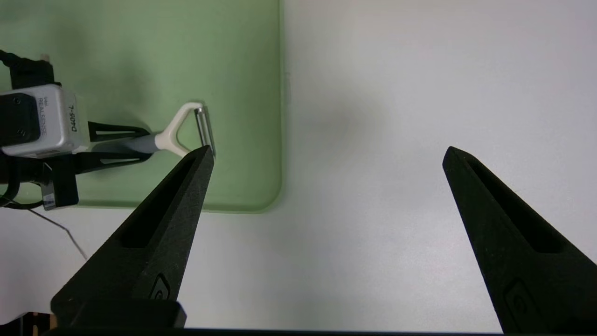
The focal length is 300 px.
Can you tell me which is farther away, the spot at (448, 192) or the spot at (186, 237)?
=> The spot at (448, 192).
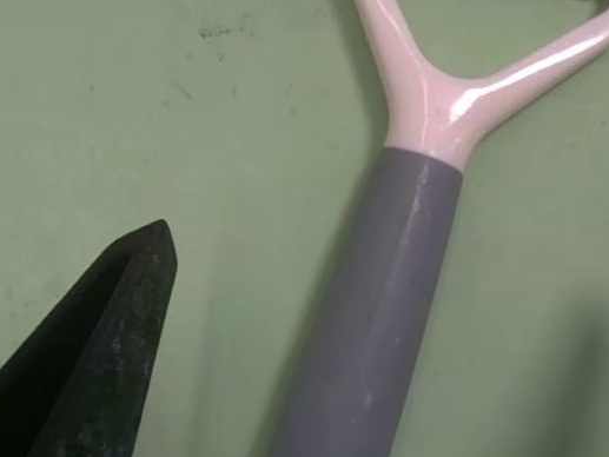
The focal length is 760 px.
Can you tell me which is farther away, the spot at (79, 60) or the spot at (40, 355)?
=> The spot at (79, 60).
